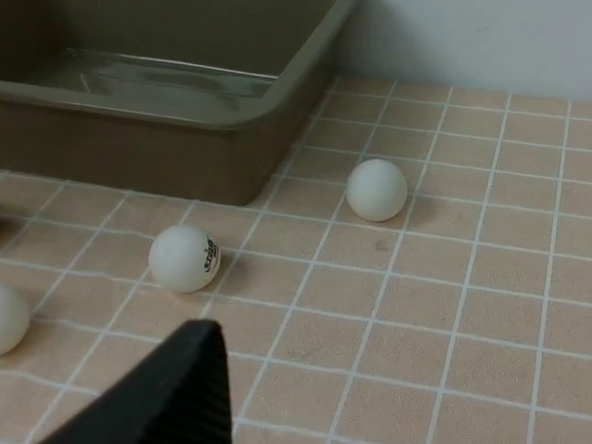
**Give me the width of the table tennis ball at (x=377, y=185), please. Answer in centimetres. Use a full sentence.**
Width-wise, the table tennis ball at (x=377, y=185) comes in at 3.9 centimetres.

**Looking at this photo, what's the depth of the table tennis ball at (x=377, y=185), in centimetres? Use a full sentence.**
From the viewpoint of this photo, the table tennis ball at (x=377, y=185) is 52.2 centimetres away.

